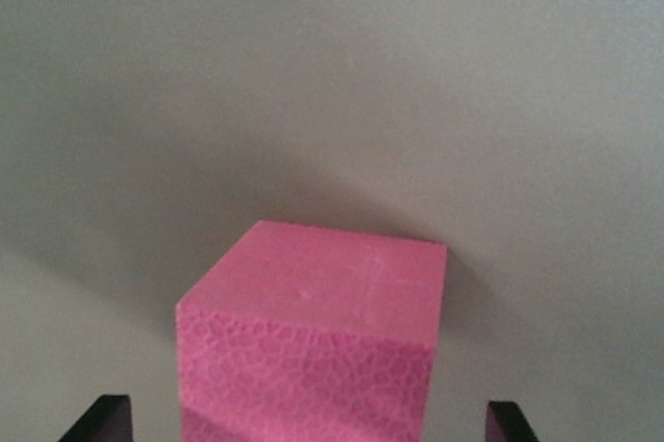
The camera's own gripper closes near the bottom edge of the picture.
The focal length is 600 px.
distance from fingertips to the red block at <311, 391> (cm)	3.6
